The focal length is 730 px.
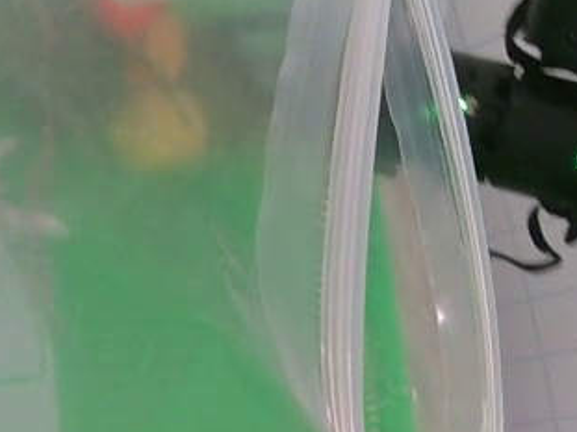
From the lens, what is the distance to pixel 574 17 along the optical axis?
28.6 centimetres

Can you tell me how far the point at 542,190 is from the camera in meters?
0.306

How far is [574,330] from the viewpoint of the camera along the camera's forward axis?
74.0 centimetres

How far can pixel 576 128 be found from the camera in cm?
29.4

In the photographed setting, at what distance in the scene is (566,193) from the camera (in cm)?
30.0

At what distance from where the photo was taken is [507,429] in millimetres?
786

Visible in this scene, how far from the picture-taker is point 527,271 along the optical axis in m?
0.778
